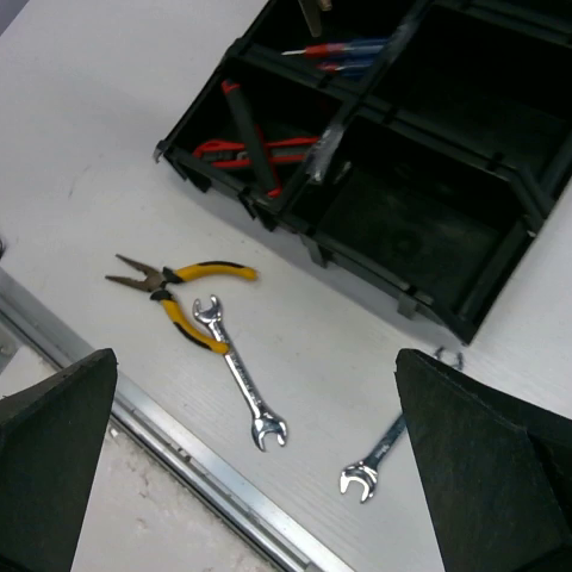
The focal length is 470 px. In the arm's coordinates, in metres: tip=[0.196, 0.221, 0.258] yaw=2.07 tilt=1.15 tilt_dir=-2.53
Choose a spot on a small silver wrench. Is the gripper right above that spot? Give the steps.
Small silver wrench: pixel (364, 473)
Going straight down, the gripper lands at: (335, 405)
Gap right in the picture: about 0.020 m
Gap up in the picture: about -0.054 m
Picture right, in the arm's axes = (cos(yaw), sin(yaw)) = (cos(2.07), sin(2.07)) = (-0.479, 0.878)
Picture up, in the arm's axes = (-sin(yaw), cos(yaw)) = (-0.878, -0.479)
Move = gap right * picture right + gap up * picture up = 0.020 * (-0.479, 0.878) + (-0.054) * (-0.878, -0.479) = (0.038, 0.043) m
Target = tip + move = (0.196, 0.221) + (0.038, 0.043) = (0.234, 0.264) m
Length of the move = sqrt(0.038^2 + 0.043^2) = 0.057 m
Lined up (within 0.02 m)? 0.057 >= 0.02, so no
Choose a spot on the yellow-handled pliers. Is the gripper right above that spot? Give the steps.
Yellow-handled pliers: pixel (156, 279)
Going straight down, the gripper lands at: (335, 405)
Gap right in the picture: about -0.168 m
Gap up in the picture: about 0.125 m
Picture right, in the arm's axes = (cos(yaw), sin(yaw)) = (cos(2.07), sin(2.07)) = (-0.479, 0.878)
Picture up, in the arm's axes = (-sin(yaw), cos(yaw)) = (-0.878, -0.479)
Move = gap right * picture right + gap up * picture up = -0.168 * (-0.479, 0.878) + 0.125 * (-0.878, -0.479) = (-0.029, -0.207) m
Target = tip + move = (0.196, 0.221) + (-0.029, -0.207) = (0.167, 0.014) m
Length of the move = sqrt((-0.029)^2 + (-0.207)^2) = 0.209 m
Lined up (within 0.02 m)? 0.209 >= 0.02, so no
